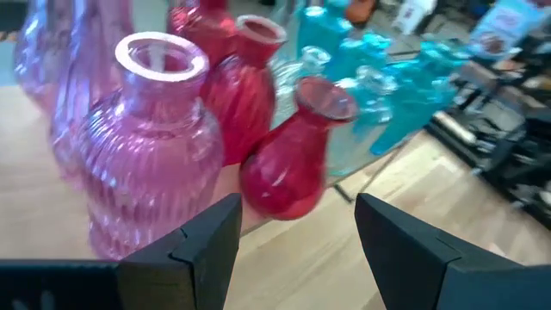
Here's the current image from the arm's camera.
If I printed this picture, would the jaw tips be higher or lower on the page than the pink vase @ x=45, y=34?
Lower
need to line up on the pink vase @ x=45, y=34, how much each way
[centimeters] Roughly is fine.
Left 15 centimetres, up 7 centimetres
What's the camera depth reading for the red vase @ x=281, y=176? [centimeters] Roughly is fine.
19 centimetres
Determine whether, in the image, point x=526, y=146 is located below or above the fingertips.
Above
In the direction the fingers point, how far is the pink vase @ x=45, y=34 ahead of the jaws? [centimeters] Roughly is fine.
8 centimetres
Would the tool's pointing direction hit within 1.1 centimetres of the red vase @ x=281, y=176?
Nope
